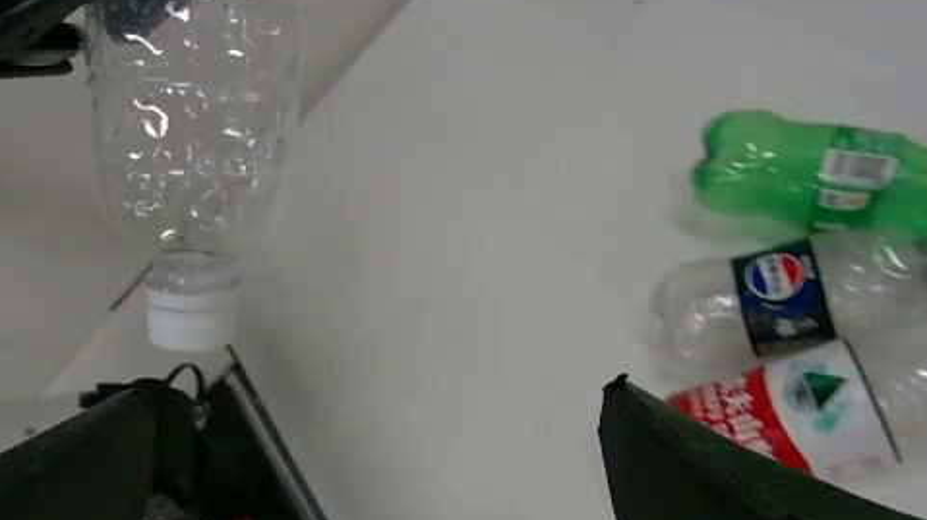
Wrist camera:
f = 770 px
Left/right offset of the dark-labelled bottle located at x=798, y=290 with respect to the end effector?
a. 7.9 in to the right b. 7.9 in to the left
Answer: a
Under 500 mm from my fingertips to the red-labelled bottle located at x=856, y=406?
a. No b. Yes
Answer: b
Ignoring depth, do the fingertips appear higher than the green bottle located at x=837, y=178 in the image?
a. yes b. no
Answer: b
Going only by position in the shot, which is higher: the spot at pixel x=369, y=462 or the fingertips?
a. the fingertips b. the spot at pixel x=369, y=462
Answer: a
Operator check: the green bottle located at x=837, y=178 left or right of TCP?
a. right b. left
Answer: a
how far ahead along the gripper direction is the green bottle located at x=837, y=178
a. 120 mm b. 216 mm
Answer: b
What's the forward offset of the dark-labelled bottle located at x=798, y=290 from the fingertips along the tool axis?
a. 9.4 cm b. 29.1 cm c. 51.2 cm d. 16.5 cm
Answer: d
